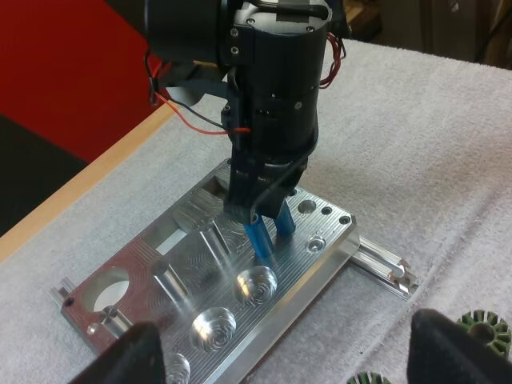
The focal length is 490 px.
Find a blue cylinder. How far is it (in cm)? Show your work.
Pixel: (257, 231)
Opposite edges: (251, 241), (268, 233)
Size in the image = sqrt((268 - 251)^2 + (241 - 233)^2) = 19 px
Physical size: about 1.7 cm
Depth = focal length * physical size / size in the image = 490 * 1.7 / 19 = 43.8 cm
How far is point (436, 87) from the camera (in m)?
0.619
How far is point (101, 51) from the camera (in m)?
0.971
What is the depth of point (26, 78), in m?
0.887
